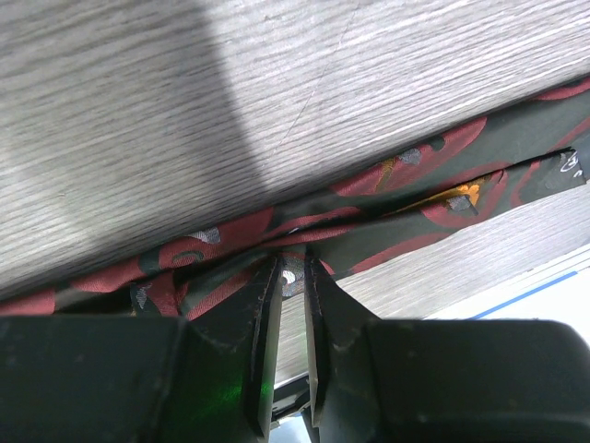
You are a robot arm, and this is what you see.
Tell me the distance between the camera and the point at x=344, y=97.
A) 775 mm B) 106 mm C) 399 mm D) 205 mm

B

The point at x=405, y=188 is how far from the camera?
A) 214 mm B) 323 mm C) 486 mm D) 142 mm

D

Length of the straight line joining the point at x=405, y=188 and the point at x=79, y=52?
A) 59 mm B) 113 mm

B

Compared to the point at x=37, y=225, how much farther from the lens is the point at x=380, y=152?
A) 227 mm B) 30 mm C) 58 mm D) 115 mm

B

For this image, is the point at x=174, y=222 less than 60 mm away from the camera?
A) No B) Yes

A

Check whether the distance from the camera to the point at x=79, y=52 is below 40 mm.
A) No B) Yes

A

